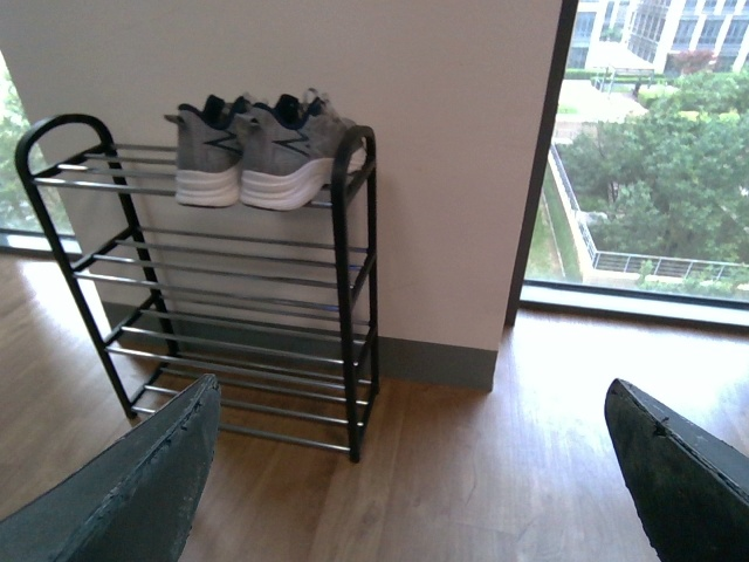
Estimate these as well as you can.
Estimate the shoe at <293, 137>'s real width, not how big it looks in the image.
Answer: around 11.5 cm
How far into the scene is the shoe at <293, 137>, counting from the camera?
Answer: around 54.5 cm
